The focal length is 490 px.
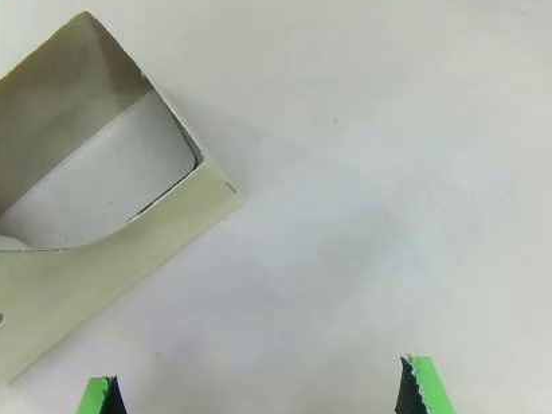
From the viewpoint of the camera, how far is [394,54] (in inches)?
10.03

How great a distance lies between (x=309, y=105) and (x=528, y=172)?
0.122 metres

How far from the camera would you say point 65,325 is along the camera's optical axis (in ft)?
0.742

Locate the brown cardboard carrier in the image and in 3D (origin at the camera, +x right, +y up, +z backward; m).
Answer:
[24, 230], at (-0.147, -0.012, -0.259)

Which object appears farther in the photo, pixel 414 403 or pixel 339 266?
pixel 339 266

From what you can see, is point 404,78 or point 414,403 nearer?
point 414,403

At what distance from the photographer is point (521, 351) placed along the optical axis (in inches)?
8.69

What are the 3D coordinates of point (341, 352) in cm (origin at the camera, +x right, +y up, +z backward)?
(3.3, -7.1, -23.1)

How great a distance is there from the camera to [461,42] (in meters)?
0.252

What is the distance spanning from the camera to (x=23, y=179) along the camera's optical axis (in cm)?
24.7

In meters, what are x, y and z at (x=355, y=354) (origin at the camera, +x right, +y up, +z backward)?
(0.040, -0.072, -0.230)

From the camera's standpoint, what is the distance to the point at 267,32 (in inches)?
10.41

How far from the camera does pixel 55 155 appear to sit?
0.251m

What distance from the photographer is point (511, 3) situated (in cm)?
25.4

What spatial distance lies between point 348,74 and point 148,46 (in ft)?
0.383

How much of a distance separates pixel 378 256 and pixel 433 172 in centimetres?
5.2

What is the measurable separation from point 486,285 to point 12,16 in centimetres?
34.1
